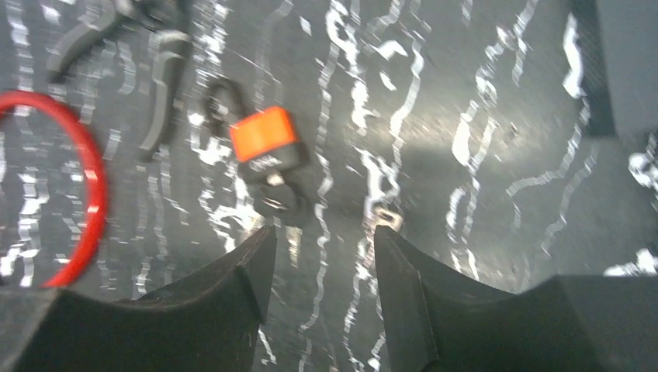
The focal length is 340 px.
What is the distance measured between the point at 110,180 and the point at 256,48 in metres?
0.168

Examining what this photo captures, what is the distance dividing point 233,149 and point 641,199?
264 mm

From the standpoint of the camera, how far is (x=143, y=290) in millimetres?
287

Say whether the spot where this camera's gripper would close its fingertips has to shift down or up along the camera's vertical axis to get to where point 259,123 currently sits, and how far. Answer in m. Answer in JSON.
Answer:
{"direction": "up", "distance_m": 0.061}

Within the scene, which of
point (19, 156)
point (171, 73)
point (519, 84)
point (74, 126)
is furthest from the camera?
point (19, 156)

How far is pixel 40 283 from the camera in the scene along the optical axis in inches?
12.40

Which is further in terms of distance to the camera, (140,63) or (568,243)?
(140,63)

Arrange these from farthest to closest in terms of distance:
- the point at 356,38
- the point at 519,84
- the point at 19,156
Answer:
the point at 19,156, the point at 356,38, the point at 519,84

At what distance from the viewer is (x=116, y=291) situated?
0.294 metres

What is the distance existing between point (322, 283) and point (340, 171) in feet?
0.273

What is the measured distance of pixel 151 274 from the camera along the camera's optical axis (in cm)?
28.3

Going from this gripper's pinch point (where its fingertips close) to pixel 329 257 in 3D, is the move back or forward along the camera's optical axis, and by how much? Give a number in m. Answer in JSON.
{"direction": "forward", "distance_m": 0.094}

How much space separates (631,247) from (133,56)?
371 mm

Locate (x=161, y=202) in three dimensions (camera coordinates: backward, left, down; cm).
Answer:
(-27.3, 13.7, 1.1)

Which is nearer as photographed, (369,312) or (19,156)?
(369,312)

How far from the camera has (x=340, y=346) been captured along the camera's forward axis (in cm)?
24.9

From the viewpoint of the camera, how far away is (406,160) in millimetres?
224

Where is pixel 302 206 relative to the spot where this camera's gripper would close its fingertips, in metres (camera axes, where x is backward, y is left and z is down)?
(-0.091, 0.012, -0.005)

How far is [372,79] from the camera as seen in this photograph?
0.224 metres

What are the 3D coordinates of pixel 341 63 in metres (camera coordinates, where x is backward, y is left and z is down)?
(-0.227, -0.008, -0.085)

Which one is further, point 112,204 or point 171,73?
point 112,204

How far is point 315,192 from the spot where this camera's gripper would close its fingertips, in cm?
9.3

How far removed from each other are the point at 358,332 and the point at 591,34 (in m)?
0.237

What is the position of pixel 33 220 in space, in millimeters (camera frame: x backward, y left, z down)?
(-309, 275, 29)

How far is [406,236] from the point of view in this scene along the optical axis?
0.751 feet

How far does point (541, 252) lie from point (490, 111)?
95mm

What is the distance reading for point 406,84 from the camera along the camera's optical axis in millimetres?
219
